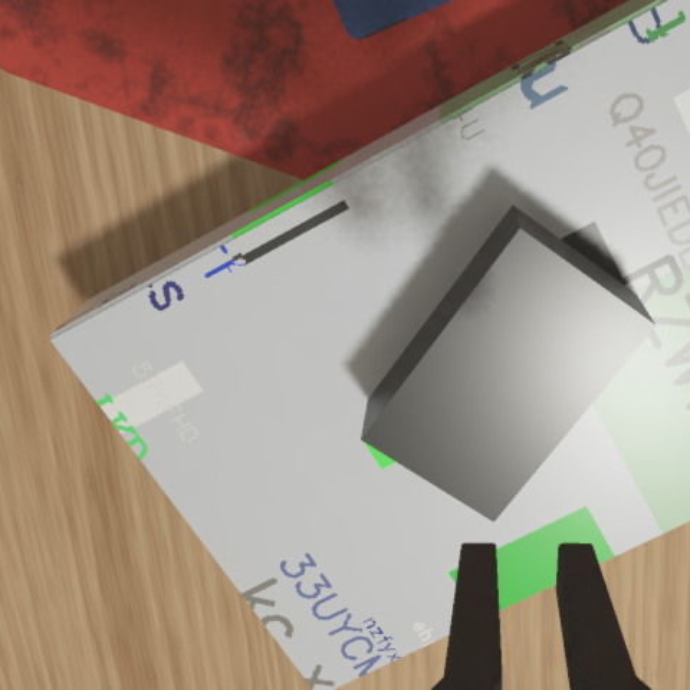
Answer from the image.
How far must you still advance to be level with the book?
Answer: 86 mm
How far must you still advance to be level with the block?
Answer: 64 mm
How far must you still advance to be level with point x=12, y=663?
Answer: 109 mm
